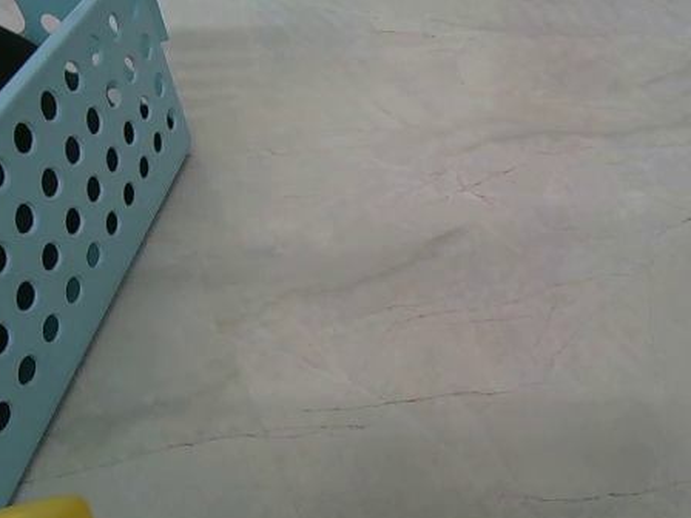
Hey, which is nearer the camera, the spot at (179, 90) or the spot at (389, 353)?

the spot at (389, 353)

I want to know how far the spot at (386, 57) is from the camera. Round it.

0.31 metres

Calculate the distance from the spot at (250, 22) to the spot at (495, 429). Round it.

0.28 metres

